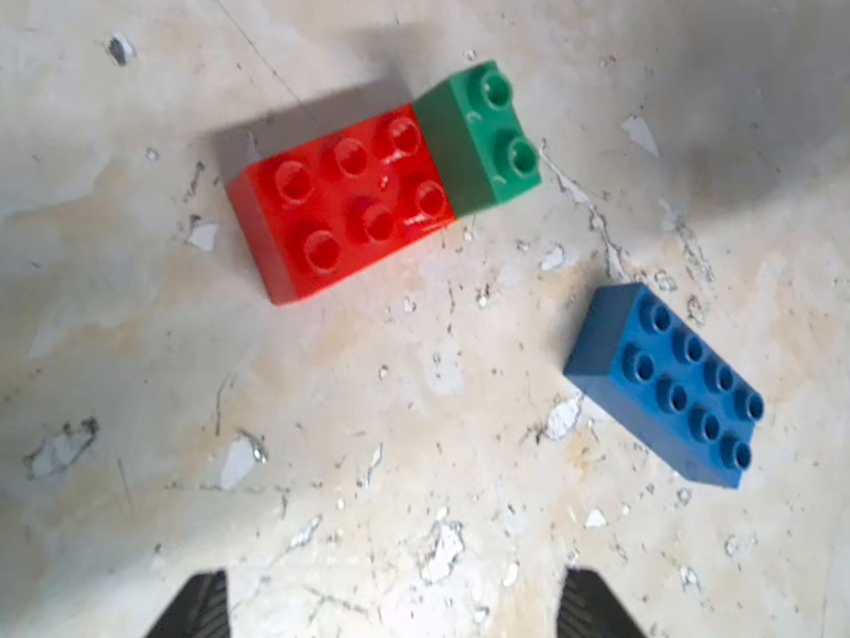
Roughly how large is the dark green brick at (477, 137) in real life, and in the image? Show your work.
Real size ~ 3.2 cm
Opposite edges: (453, 76), (504, 203)
Size in the image = sqrt((504 - 453)**2 + (203 - 76)**2) = 137 px
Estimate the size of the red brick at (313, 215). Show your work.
Real size ~ 5.1 cm
Opposite edges: (247, 244), (435, 165)
Size in the image = sqrt((435 - 247)**2 + (244 - 165)**2) = 204 px
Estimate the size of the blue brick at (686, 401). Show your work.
Real size ~ 6.8 cm
Opposite edges: (585, 313), (752, 459)
Size in the image = sqrt((752 - 585)**2 + (459 - 313)**2) = 222 px
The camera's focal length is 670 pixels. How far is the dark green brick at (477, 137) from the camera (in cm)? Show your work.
Depth = focal length * real size / size in the image = 670 * 3.2 / 137 = 15.6 cm
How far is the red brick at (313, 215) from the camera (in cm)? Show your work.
Depth = focal length * real size / size in the image = 670 * 5.1 / 204 = 16.7 cm
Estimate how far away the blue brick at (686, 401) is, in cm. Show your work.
Depth = focal length * real size / size in the image = 670 * 6.8 / 222 = 20.5 cm
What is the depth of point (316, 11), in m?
0.190
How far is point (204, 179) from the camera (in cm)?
16.7
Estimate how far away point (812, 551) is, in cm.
25.1
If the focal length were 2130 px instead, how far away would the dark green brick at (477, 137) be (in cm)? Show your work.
Depth = focal length * real size / size in the image = 2130 * 3.2 / 137 = 49.8 cm
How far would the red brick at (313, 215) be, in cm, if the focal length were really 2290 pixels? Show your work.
Depth = focal length * real size / size in the image = 2290 * 5.1 / 204 = 57.2 cm
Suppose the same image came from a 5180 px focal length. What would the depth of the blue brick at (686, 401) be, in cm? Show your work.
Depth = focal length * real size / size in the image = 5180 * 6.8 / 222 = 158.7 cm
